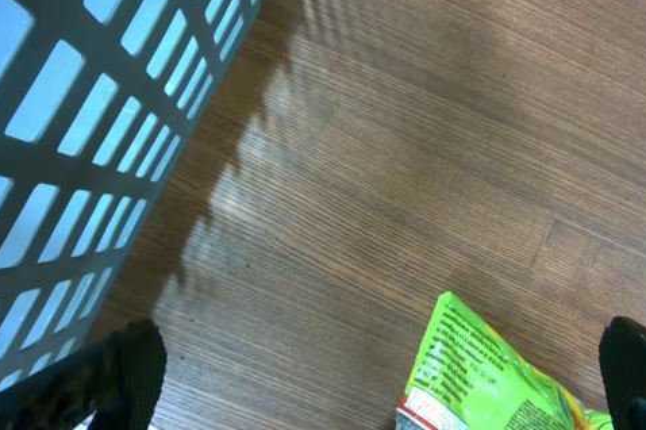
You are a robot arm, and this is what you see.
<question>Report the green packet at 479,390's offset above or below the gripper's aim line in the end effector's frame. Round it.</question>
<answer>Down by 14 cm</answer>
<question>How far must the end effector move forward until its tips are level with the green packet at 479,390? Round it.</question>
<answer>10 cm</answer>
<question>Is the green packet at 479,390 left or right of the gripper, and by how much? Round it.</question>
<answer>Right by 5 cm</answer>
